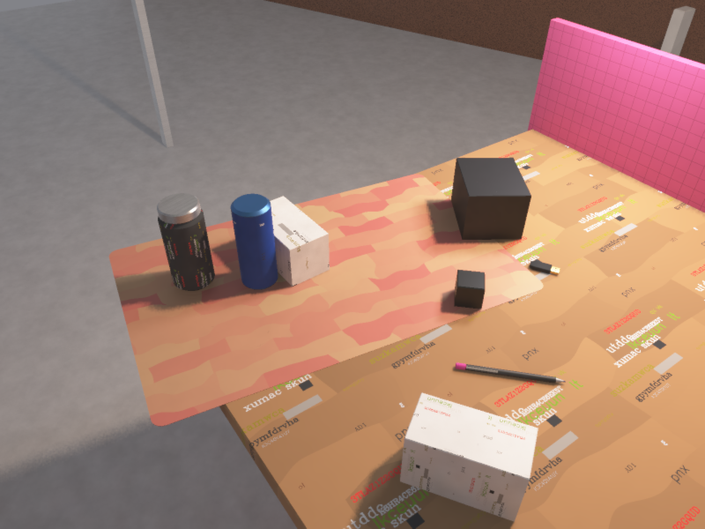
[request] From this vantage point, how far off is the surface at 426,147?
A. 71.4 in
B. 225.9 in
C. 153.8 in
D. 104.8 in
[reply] D. 104.8 in
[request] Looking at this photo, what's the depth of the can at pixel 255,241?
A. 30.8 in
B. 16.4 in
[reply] A. 30.8 in
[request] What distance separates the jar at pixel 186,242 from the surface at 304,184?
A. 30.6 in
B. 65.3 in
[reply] B. 65.3 in
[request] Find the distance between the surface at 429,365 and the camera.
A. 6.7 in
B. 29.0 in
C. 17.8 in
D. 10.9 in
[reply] B. 29.0 in
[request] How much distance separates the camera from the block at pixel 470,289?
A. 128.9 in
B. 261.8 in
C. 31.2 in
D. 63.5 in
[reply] C. 31.2 in
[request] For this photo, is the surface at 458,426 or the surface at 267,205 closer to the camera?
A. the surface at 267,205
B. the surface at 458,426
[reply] B. the surface at 458,426
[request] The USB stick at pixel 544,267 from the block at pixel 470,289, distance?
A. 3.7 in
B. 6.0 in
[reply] B. 6.0 in
